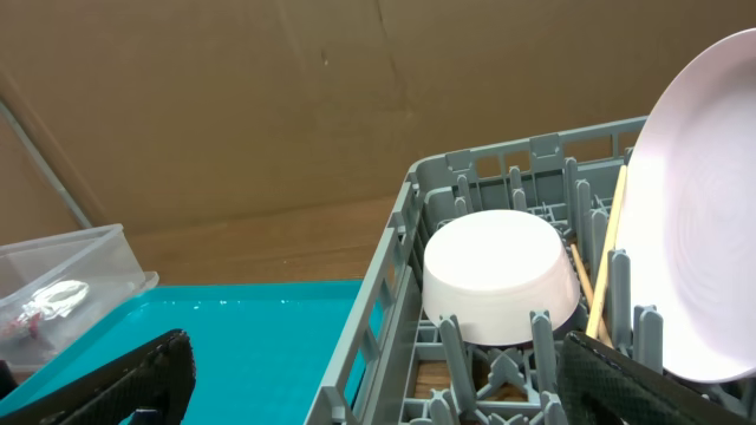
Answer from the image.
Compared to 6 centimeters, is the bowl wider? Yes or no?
Yes.
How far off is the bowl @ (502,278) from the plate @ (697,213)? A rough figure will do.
approx 13 centimeters
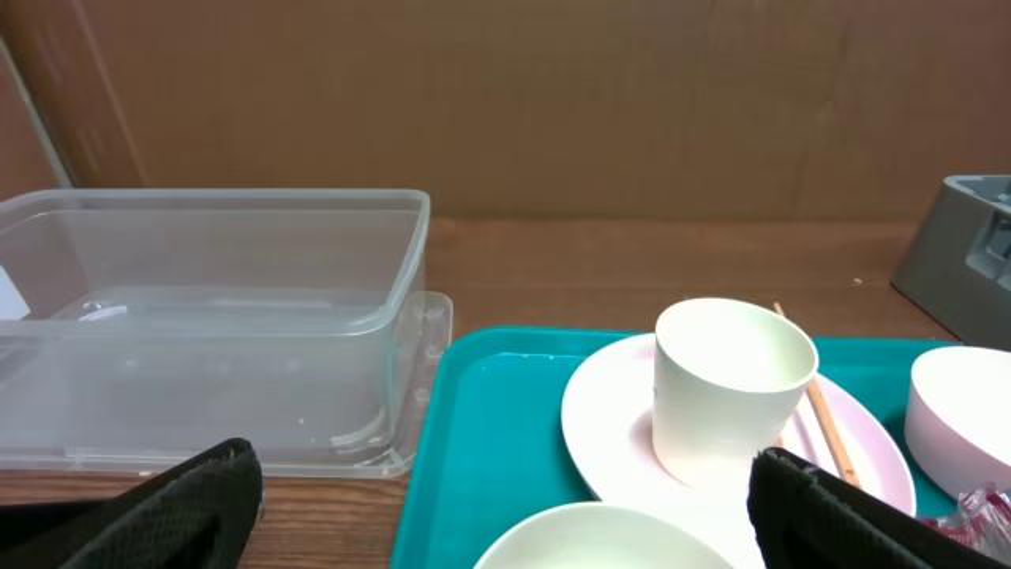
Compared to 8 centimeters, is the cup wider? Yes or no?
No.
